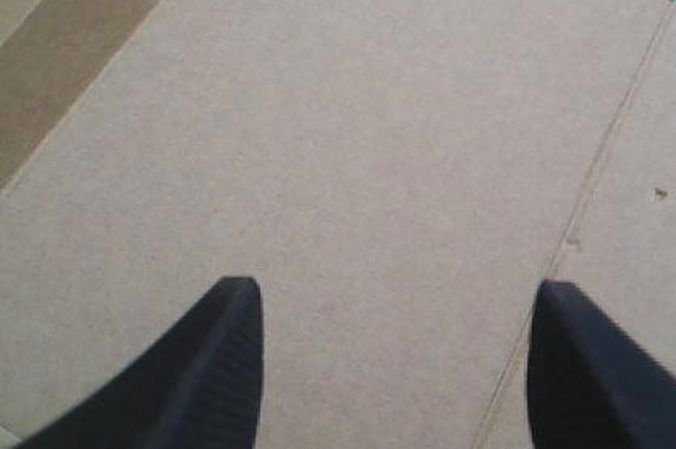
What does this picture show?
It shows a close view of a plain, speckled beige surface with a thin line running along its right side, a darker brown band at the upper left, and two dark gripper fingers at the bottom.
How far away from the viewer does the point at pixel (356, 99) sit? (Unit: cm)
33.3 centimetres.
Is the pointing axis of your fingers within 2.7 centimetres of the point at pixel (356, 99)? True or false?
False.
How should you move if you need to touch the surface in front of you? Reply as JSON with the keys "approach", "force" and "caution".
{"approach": "move in slowly until the fingertips just make contact", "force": "light", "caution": "avoid scraping or denting the surface"}
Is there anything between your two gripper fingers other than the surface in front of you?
No, only the plain surface is visible between your two fingers.
